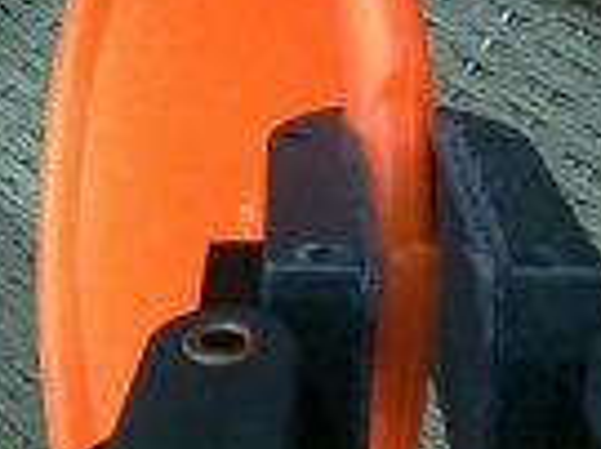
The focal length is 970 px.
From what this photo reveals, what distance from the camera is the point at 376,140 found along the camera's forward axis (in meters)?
0.096

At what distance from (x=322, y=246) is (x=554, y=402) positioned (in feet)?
0.071

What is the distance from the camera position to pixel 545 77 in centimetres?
31.0

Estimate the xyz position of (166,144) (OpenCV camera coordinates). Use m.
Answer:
(-0.030, -0.018, 0.218)

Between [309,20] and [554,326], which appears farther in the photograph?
[309,20]

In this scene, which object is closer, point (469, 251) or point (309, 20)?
point (469, 251)

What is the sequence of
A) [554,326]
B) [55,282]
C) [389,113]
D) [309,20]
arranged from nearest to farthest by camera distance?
[554,326]
[389,113]
[309,20]
[55,282]

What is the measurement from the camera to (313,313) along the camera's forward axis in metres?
0.077

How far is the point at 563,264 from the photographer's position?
0.244 ft

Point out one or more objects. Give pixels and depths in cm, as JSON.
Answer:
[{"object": "orange plate", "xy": [211, 28], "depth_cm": 20.2}]

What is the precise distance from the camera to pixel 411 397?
0.096 meters

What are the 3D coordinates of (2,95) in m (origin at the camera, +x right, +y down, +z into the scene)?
(-0.118, -0.051, 0.378)

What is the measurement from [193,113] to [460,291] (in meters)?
0.135

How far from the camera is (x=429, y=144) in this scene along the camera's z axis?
3.84 inches

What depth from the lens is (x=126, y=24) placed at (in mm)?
226

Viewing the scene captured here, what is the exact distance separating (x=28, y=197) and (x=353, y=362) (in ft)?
0.999

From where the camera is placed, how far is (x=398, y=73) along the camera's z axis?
97mm

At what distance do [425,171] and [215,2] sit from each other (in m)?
0.116
